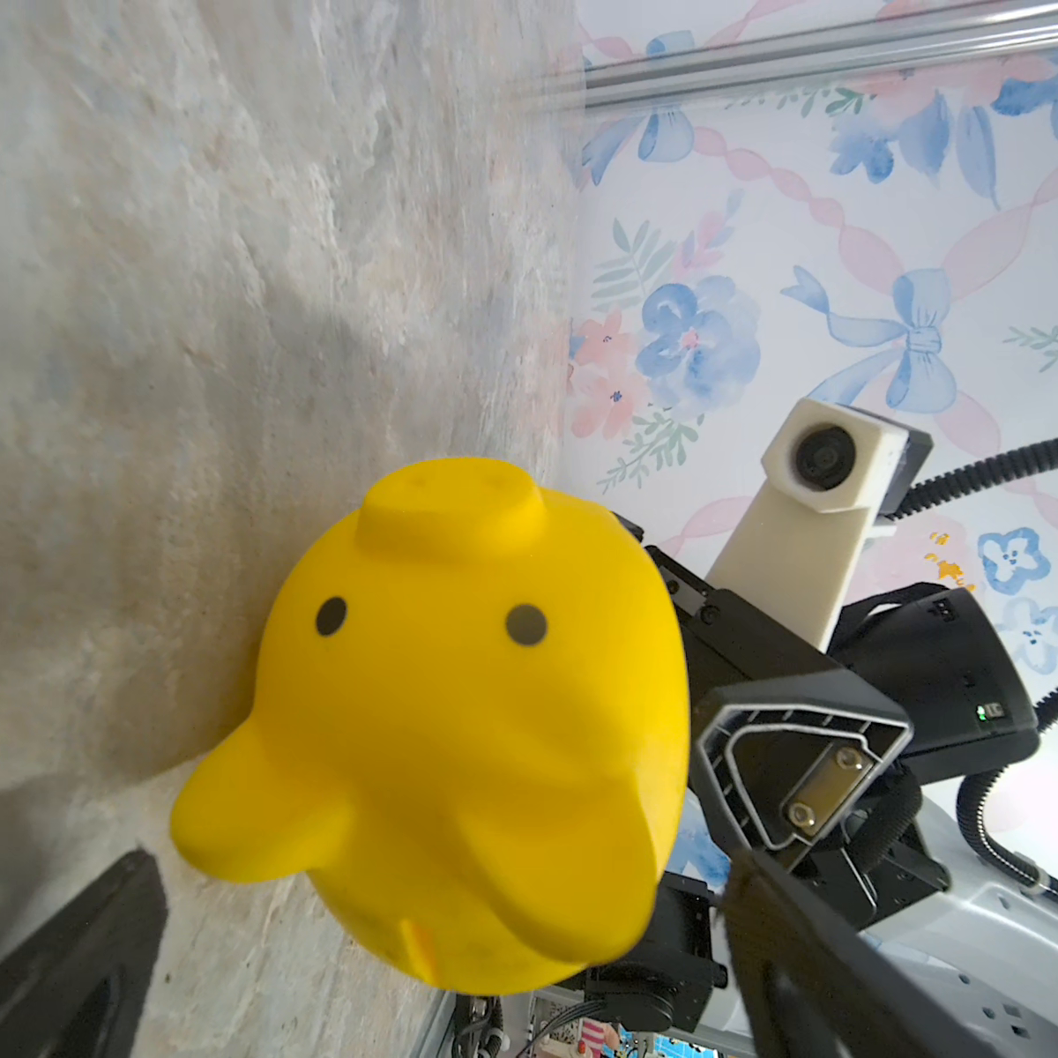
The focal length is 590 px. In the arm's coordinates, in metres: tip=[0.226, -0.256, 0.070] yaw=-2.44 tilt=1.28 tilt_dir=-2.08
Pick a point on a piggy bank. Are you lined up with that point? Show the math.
Piggy bank: at (450, 762)
Going straight down, the gripper lands at: (407, 865)
Error right in the image ≈ -0.002 m
Error up in the image ≈ 0.018 m
Image right, in the arm's axes = (cos(yaw), sin(yaw)) = (cos(-2.44), sin(-2.44)) = (-0.764, -0.645)
Image up, in the arm's axes = (-sin(yaw), cos(yaw)) = (0.645, -0.764)
Move = error right * image right + error up * image up = -0.002 * (-0.764, -0.645) + 0.018 * (0.645, -0.764) = (0.013, -0.012) m
Goal = tip + move = (0.226, -0.256) + (0.013, -0.012) = (0.239, -0.268) m
Length of the move = sqrt(0.013^2 + (-0.012)^2) = 0.018 m
Lined up (within 0.02 m)? 0.018 < 0.02, so yes
